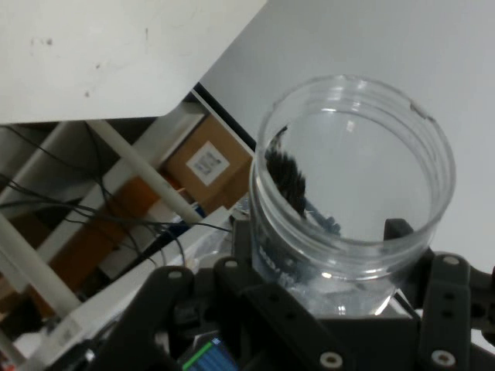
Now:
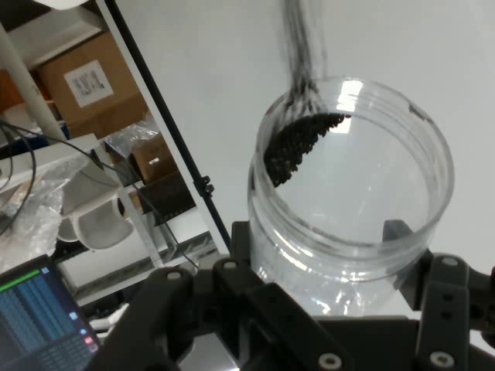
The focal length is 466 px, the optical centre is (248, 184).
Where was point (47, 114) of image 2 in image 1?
[181, 202]
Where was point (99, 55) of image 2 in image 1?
[209, 136]
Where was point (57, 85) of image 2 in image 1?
[183, 173]
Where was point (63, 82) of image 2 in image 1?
[187, 169]
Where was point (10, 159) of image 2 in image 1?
[160, 251]
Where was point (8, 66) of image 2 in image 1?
[140, 173]
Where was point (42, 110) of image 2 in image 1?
[176, 200]
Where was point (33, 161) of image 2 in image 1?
[179, 246]
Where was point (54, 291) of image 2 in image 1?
[229, 358]
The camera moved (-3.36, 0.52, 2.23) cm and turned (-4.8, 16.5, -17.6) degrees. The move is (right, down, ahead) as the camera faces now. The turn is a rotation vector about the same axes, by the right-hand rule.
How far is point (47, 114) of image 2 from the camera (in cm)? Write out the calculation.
Same point in image 1: (181, 202)
Lens distortion: small
Corrected for the turn = (181, 202) rotated by (4.8, -16.5, 17.6) degrees = (39, 118)
Shift in x = 39 − 47 = -8 px, too small to triangulate
Estimated depth ≈ 109.1 cm
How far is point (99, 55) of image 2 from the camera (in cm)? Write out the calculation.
Same point in image 1: (209, 136)
Lens distortion: small
Corrected for the turn = (209, 136) rotated by (4.8, -16.5, 17.6) degrees = (92, 60)
Shift in x = 92 − 99 = -7 px, too small to triangulate
Estimated depth ≈ 128.5 cm
